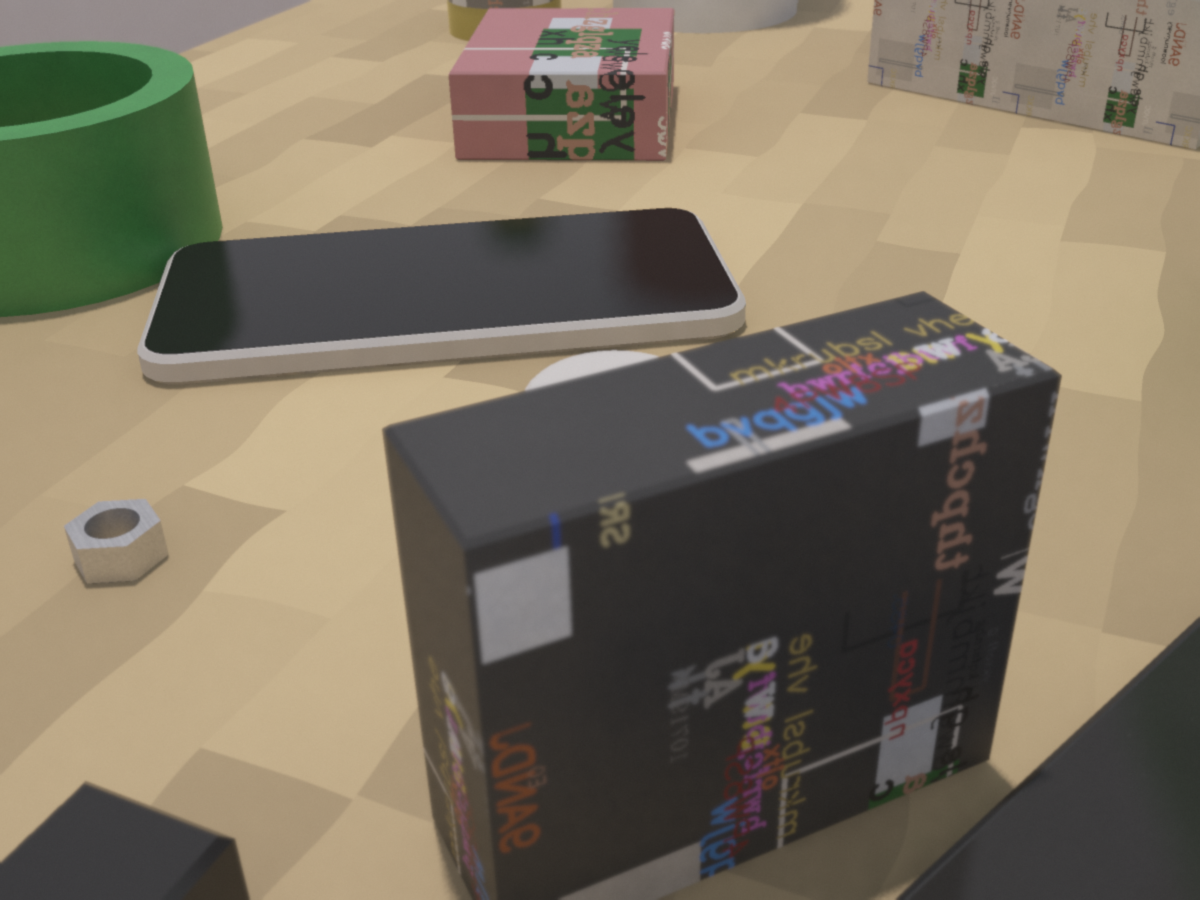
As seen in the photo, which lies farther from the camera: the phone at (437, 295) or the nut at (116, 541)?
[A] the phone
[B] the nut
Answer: A
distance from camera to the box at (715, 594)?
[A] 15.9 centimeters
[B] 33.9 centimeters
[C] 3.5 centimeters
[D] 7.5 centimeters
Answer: A
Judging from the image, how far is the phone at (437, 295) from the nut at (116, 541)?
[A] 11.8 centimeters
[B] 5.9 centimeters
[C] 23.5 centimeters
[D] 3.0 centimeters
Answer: A
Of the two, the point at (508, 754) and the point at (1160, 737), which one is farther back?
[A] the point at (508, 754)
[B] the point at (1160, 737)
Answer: B
